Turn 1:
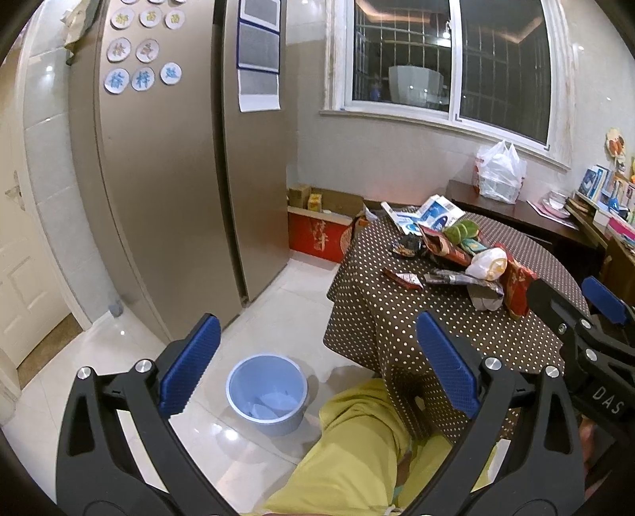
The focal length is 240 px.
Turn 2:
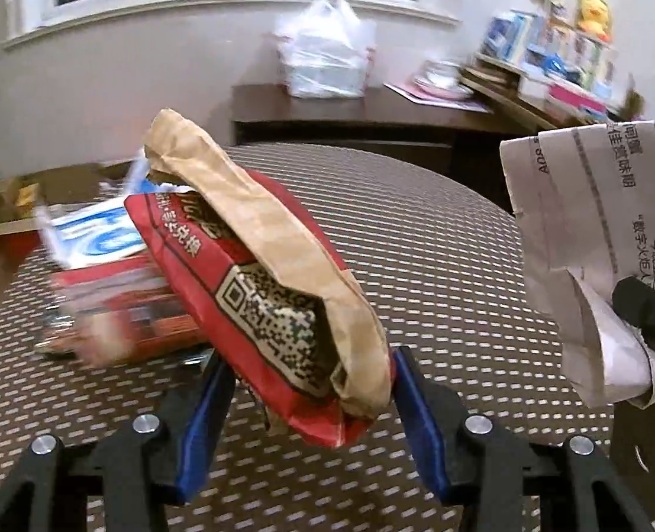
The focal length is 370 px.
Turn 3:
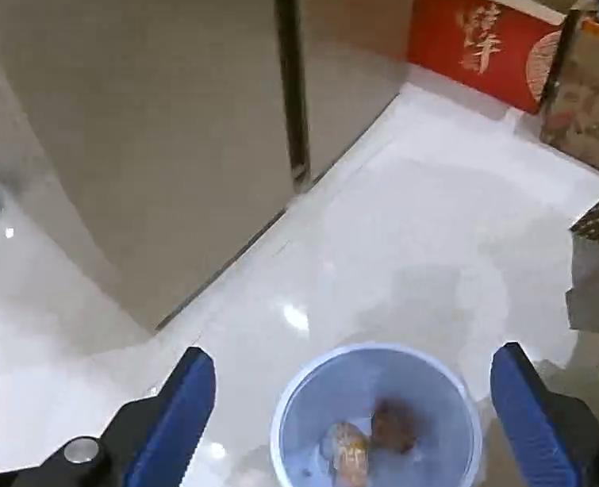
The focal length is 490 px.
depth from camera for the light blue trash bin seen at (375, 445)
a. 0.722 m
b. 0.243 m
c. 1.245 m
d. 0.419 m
a.

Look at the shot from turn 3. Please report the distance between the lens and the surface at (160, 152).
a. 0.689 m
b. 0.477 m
a.

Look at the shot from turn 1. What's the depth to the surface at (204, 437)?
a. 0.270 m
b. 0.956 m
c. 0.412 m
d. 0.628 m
d.

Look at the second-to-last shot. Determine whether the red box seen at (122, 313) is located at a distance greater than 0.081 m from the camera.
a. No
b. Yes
b.

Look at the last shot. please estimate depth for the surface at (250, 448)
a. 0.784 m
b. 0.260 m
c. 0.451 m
a.

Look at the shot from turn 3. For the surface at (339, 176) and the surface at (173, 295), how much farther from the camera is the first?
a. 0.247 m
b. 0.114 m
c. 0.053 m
a.

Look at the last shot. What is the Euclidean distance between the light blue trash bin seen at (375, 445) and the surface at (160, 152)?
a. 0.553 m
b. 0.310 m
a.

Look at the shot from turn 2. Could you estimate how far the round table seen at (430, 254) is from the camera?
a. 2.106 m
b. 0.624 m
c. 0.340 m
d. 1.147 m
c.

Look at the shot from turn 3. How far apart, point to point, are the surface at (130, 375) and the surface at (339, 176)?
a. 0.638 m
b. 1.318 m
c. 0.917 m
a.

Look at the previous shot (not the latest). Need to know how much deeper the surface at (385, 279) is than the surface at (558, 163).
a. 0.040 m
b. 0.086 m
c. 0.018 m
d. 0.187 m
d.

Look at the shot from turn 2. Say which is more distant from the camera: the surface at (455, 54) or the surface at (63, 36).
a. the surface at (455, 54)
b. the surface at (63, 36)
a.

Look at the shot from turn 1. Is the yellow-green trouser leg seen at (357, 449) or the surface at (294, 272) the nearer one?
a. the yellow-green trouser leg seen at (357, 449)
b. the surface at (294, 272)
a.

